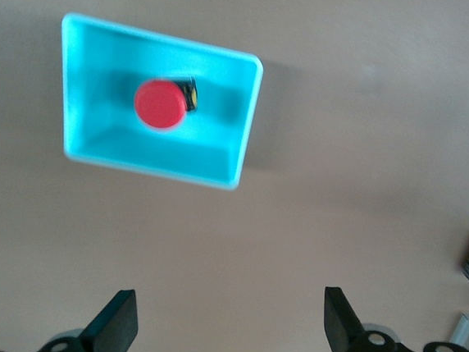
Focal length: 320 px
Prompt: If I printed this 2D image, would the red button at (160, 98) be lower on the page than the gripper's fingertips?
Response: no

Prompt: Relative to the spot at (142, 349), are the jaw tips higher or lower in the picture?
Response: higher

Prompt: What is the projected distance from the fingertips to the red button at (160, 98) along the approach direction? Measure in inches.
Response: 3.0 in

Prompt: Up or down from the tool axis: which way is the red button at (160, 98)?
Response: up

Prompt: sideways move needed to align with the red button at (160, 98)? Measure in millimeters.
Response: left by 57 mm

